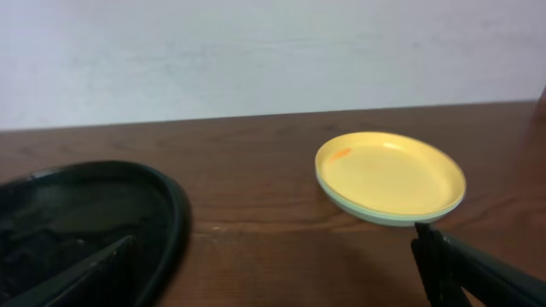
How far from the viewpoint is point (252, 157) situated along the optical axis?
469 mm

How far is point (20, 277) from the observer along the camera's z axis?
0.288m

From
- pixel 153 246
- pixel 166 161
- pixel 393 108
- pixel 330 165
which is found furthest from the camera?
pixel 393 108

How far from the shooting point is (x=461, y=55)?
21.42 inches

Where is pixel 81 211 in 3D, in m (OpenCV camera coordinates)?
(-0.255, 0.080, 0.370)

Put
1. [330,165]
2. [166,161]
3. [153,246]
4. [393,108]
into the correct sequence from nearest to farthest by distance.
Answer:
[153,246] → [330,165] → [166,161] → [393,108]

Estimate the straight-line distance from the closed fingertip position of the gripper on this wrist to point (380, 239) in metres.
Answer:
0.247

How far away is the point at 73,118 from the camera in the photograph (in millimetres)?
634

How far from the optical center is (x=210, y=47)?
1.796 feet

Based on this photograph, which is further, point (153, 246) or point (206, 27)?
point (206, 27)

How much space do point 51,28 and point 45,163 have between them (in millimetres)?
266

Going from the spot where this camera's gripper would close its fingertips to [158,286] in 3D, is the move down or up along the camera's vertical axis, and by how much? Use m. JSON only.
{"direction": "down", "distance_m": 0.095}

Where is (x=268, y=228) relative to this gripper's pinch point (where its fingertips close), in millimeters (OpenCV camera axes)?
(-2, 55, 234)

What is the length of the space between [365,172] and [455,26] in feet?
1.188

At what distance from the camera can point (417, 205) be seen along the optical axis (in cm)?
33.6

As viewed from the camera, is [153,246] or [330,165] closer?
[153,246]

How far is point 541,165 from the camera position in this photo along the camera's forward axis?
393mm

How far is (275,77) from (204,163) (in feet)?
0.792

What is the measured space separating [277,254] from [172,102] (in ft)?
1.452

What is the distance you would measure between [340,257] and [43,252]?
33.5cm

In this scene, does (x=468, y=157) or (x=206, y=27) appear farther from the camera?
(x=206, y=27)

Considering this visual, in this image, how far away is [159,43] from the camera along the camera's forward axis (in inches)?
21.50

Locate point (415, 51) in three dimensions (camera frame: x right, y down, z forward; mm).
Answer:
(287, -199, 543)

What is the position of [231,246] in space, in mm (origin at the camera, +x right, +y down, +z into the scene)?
(-43, 105, 308)

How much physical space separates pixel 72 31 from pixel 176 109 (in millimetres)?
241

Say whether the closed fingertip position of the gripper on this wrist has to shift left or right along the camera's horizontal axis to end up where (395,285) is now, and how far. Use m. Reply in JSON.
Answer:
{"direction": "right", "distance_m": 0.116}

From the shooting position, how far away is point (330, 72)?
1.865 ft
